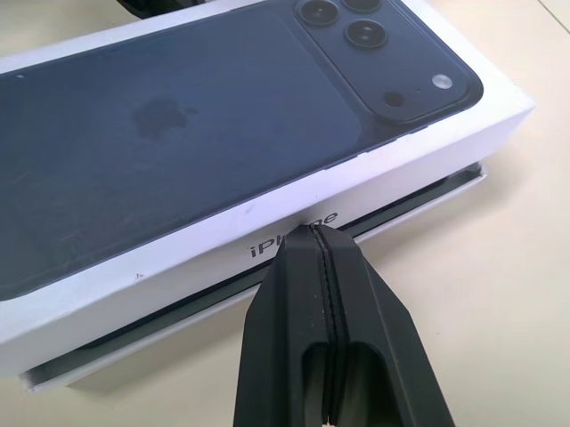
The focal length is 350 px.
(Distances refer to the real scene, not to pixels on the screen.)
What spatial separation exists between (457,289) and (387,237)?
3.1 centimetres

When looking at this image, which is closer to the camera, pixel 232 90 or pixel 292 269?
pixel 292 269

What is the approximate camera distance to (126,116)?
10.2cm

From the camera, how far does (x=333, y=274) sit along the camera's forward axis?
71 millimetres

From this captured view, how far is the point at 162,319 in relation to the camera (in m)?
0.103

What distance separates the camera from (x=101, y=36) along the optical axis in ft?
0.388

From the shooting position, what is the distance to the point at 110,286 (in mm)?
79

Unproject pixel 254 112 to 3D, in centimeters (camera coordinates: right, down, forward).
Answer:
(-0.8, -3.0, 10.4)

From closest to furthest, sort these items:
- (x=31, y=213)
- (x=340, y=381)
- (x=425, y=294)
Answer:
(x=340, y=381) → (x=31, y=213) → (x=425, y=294)

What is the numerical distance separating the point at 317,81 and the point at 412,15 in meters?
0.052

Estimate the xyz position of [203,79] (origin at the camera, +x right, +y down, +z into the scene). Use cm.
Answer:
(-2.4, -4.2, 11.0)

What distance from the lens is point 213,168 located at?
0.095 meters

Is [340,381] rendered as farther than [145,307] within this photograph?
No

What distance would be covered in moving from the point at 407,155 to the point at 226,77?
60 mm

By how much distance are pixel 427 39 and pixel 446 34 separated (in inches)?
0.39

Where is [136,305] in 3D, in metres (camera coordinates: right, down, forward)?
(-0.037, 0.024, 0.089)

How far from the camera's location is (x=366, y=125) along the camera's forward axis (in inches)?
4.07

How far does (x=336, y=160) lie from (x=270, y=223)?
26 millimetres

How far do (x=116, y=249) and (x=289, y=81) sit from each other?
0.071m

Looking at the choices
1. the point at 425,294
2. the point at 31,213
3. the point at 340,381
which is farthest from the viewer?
the point at 425,294

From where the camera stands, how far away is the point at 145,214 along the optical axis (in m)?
0.088

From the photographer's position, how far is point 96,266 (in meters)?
0.081
